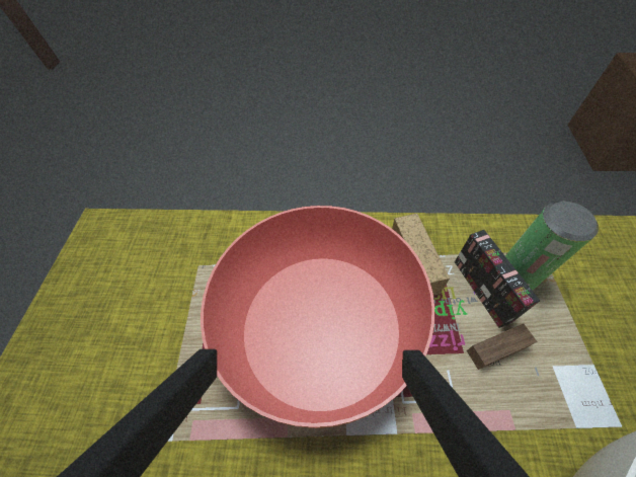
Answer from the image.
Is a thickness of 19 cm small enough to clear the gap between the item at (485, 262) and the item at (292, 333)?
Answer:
no
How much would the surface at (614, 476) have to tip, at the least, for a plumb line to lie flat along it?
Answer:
around 2°
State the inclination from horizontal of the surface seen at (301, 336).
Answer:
around 0°
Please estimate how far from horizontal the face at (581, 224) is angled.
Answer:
around 0°
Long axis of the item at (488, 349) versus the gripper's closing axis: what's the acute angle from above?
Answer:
around 21°
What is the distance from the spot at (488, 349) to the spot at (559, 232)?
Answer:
around 15 cm
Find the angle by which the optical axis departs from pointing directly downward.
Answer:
around 34°
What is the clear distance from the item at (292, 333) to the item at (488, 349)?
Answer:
around 7 cm
